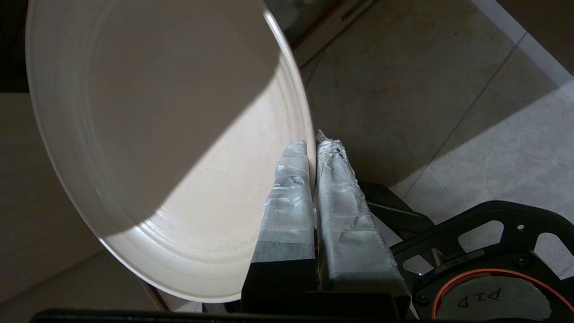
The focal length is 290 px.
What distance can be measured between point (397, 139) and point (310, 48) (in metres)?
0.292

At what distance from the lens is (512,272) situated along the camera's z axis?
0.223 metres

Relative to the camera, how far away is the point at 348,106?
0.698 meters

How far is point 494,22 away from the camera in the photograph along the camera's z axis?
0.545m

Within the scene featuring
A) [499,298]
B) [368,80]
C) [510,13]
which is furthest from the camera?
[368,80]

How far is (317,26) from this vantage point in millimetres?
570

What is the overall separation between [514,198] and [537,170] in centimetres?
7.2

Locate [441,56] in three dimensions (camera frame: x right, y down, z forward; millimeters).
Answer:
(320, -222, 596)

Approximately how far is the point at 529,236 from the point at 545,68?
479 mm

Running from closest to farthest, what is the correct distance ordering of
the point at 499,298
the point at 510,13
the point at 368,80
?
the point at 499,298
the point at 510,13
the point at 368,80

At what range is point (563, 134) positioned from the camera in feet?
1.809

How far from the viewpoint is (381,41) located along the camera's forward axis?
63.1cm

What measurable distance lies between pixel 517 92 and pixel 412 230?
0.356 metres

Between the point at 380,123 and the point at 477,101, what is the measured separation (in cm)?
20.1

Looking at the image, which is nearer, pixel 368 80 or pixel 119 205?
pixel 119 205

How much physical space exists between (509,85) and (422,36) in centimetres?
19.8

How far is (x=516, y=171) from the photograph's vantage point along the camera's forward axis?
23.53 inches

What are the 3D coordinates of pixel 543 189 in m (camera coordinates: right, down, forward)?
(0.532, 0.059, 0.588)

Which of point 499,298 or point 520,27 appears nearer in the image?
point 499,298

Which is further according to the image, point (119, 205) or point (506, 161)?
point (506, 161)

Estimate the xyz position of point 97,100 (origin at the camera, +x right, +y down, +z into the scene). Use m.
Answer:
(-0.152, -0.048, 0.223)

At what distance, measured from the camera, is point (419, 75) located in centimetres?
62.1

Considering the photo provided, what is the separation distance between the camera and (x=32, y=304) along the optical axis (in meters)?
0.796
